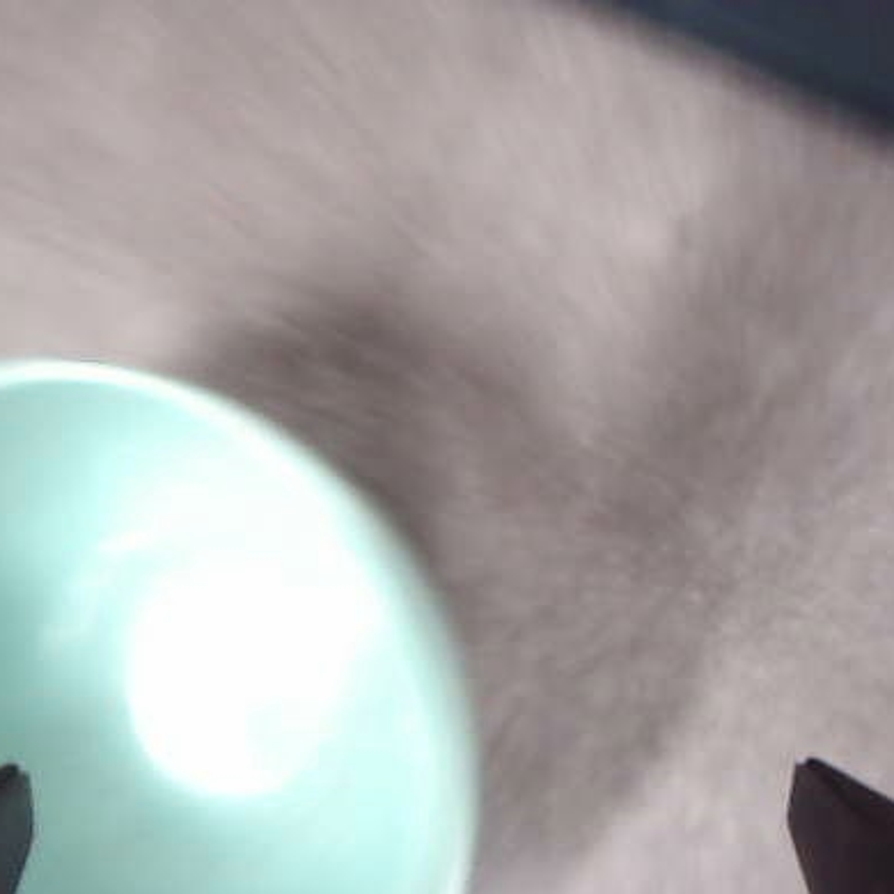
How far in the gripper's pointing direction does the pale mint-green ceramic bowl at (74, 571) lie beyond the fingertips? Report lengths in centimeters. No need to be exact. 7
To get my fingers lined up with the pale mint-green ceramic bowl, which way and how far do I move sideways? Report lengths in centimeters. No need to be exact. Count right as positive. -6
